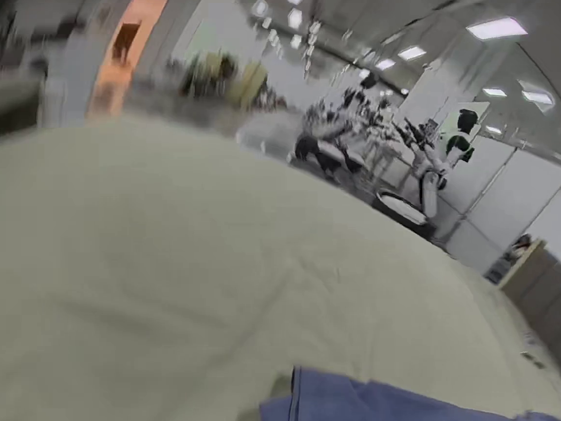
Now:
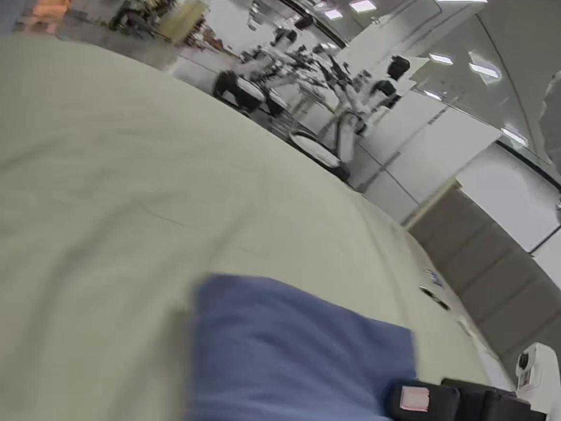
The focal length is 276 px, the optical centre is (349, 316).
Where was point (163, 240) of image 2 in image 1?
[413, 366]
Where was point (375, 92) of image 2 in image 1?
[451, 148]
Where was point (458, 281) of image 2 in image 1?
[550, 336]
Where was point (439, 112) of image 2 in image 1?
[510, 155]
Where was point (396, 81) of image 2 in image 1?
[468, 135]
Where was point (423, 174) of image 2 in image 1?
[503, 220]
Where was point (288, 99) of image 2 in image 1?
[363, 154]
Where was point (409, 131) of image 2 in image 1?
[485, 178]
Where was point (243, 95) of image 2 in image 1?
[325, 157]
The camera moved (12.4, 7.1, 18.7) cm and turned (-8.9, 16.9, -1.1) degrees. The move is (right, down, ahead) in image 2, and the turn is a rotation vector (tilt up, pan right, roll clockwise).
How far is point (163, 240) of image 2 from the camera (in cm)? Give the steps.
Same point in image 1: (413, 366)
Lens distortion: too large to triangulate
Estimated depth: about 18.3 cm
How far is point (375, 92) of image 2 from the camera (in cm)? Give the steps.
Same point in image 1: (451, 148)
Lens distortion: too large to triangulate
Estimated depth: about 187.9 cm
